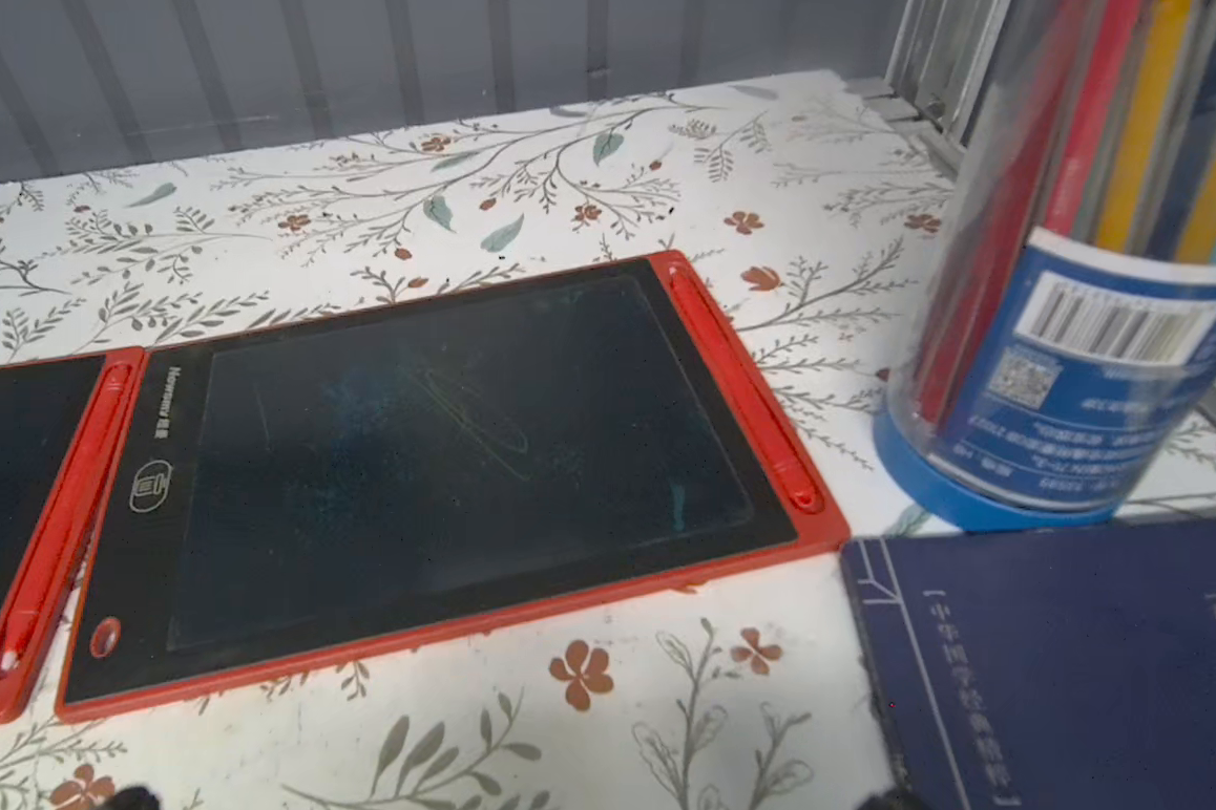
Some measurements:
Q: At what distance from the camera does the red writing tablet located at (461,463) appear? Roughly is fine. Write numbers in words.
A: Twenty-two centimetres.
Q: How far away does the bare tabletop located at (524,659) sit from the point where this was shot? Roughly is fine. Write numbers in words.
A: Eighteen centimetres.
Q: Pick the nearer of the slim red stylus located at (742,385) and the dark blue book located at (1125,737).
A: The dark blue book.
